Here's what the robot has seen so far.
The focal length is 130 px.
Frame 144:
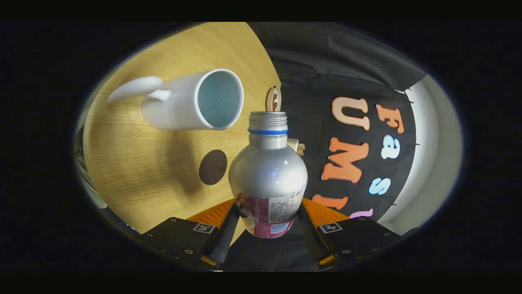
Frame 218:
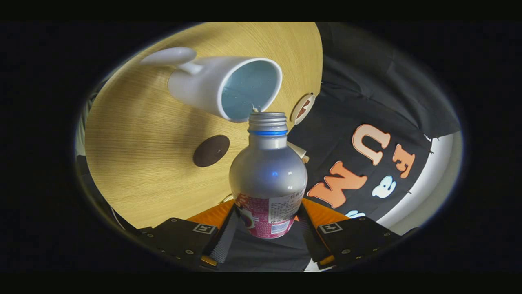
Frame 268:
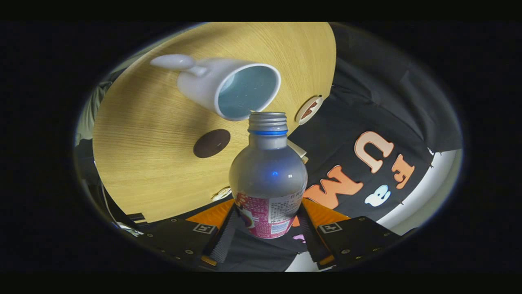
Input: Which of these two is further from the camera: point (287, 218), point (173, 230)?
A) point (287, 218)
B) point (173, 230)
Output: A
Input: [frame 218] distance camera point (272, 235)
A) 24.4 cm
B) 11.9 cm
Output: B
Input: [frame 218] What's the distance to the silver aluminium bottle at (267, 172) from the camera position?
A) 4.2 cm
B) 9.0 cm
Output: B
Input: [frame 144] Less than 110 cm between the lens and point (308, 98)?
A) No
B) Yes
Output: B
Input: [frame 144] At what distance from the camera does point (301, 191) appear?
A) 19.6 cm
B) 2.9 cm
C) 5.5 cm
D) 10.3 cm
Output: D
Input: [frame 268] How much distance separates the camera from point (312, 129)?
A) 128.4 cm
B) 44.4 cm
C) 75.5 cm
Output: C
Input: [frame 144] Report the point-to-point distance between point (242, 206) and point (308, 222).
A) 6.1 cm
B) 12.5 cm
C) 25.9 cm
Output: A
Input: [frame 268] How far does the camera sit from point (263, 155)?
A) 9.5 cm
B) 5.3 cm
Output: A
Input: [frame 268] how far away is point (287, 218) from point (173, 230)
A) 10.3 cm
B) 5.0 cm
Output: A
